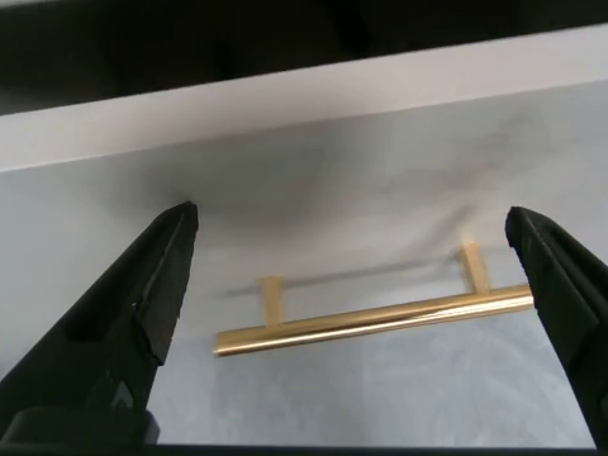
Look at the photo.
Operator: At what distance from the camera does the surface at [227, 405] appear, in millimeters?
Robot: 638 mm
Operator: Is the gap between the camera and the surface at [342, 427] smaller than 1000 mm? (yes/no)
Robot: yes
Operator: How far does the surface at [514, 331] lie from the point of view of this shot, in millimeters?
Robot: 607 mm
Operator: Estimate the real-world distance between the surface at [310, 381] and the surface at [342, 388]. Answer in millimeters.
Robot: 49 mm
Operator: Compute the depth of the surface at [342, 388] in camera coordinates. Answer in millimeters.
Robot: 617 mm
Operator: Please determine how far apart the surface at [342, 427] and the surface at [218, 388] are. Answer in millimeters.
Robot: 200 mm
